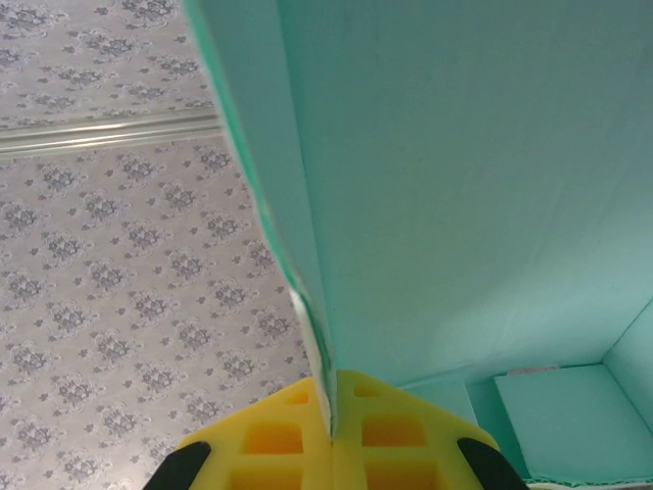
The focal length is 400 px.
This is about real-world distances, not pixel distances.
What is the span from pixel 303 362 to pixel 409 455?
61.1 cm

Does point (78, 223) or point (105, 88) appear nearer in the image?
point (105, 88)

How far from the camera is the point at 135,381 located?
2.071 ft

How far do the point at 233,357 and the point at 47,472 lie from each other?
0.33m

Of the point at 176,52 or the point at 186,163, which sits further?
the point at 186,163

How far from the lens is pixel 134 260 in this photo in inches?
25.71

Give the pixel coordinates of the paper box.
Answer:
(490,184)

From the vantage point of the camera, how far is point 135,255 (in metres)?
0.65

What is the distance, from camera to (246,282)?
66.0 cm

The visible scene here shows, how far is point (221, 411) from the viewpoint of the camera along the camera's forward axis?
0.63m

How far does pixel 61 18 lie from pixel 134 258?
354 millimetres

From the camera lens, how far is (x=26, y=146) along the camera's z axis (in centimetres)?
64.6

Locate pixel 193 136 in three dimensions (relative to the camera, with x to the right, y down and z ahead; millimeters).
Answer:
(-230, -187, 679)

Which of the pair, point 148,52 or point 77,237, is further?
point 77,237

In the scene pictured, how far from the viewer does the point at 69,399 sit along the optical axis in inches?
24.51

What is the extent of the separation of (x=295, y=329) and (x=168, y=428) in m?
0.25

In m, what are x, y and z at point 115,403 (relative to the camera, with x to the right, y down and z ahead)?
(-0.336, 0.251, 0.625)

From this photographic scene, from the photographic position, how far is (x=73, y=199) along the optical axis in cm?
65.8
